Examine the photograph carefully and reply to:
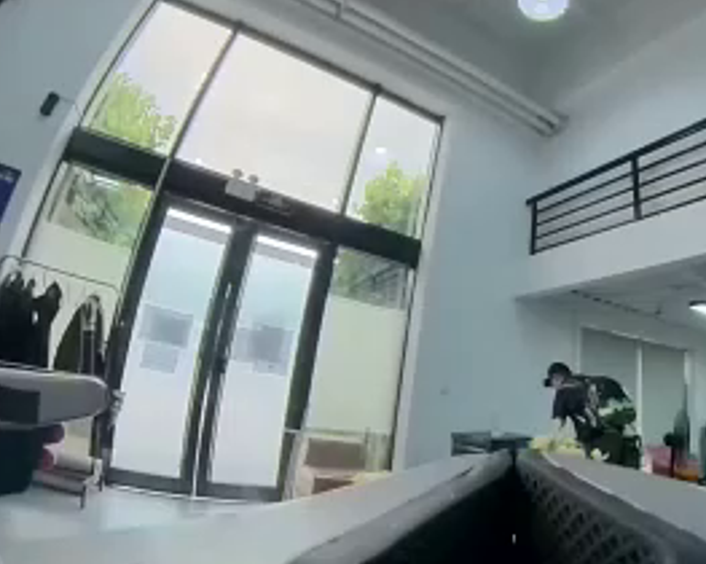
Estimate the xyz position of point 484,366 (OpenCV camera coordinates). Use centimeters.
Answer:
(134.7, 92.4, 414.7)

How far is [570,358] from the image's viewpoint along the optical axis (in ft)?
14.87

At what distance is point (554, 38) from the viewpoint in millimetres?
4432

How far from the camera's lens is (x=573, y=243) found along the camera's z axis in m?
3.66

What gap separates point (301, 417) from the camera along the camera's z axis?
3753 millimetres

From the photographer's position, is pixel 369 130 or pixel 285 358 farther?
pixel 369 130

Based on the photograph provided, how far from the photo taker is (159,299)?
3.61m

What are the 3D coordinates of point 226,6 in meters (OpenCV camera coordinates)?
(-1.519, -2.796, 3.995)

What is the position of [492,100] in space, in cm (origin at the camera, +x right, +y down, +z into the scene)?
(158.6, -224.5, 449.7)

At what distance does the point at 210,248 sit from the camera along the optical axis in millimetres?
3808

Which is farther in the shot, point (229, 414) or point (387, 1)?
point (387, 1)

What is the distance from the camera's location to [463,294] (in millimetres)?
4233

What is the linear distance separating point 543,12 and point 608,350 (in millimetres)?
4523

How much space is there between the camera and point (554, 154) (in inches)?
179.18

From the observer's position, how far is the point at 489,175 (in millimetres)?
4619

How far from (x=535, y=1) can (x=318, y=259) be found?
3.36m

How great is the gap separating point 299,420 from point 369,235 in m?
1.89

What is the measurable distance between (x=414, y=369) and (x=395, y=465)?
94.2 centimetres

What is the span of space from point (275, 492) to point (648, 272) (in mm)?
3793

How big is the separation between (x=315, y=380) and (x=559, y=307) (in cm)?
302.4

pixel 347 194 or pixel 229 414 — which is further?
pixel 347 194
